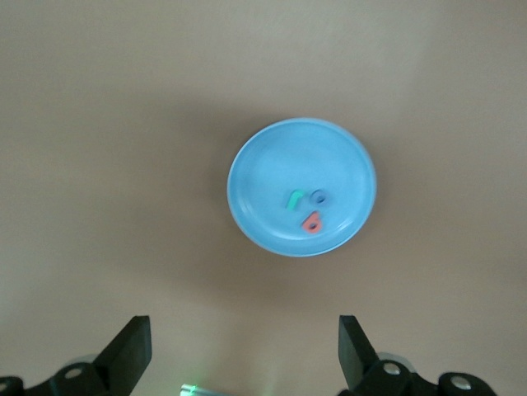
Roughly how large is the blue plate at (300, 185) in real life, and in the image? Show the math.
Physical size ≈ 19.8 cm
Opposite edges: (227, 187), (375, 187)
Size in the image = 375 - 227 = 148 px
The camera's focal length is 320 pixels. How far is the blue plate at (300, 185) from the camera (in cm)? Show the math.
Depth = focal length × physical size / size in the image = 320 × 19.8 / 148 = 42.8 cm
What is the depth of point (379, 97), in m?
0.404
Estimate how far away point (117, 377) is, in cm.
11.7
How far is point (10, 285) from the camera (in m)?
0.551
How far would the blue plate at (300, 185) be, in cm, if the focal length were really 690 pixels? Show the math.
Depth = focal length × physical size / size in the image = 690 × 19.8 / 148 = 92.3 cm
